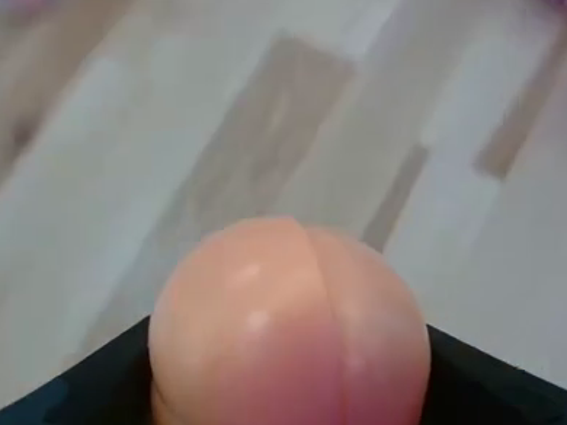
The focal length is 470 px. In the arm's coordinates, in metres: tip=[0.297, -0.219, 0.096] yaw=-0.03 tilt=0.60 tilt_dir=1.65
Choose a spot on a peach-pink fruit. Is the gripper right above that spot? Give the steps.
Peach-pink fruit: at (290, 355)
Spot straight below the gripper: (271, 335)
Gap right in the picture ≈ 0.003 m
Gap up in the picture ≈ -0.006 m
Picture right, in the arm's axes = (cos(yaw), sin(yaw)) = (cos(-0.03), sin(-0.03)) = (1.000, -0.030)
Picture up, in the arm's axes = (-sin(yaw), cos(yaw)) = (0.030, 1.000)
Move = gap right × picture right + gap up × picture up = 0.003 × (1.000, -0.030) + (-0.006) × (0.030, 1.000) = (0.003, -0.006) m
Goal = tip + move = (0.297, -0.219) + (0.003, -0.006) = (0.300, -0.225) m
Length of the move = √(0.003² + (-0.006)²) = 0.007 m
Lined up (within 0.02 m)? 0.007 < 0.02, so yes
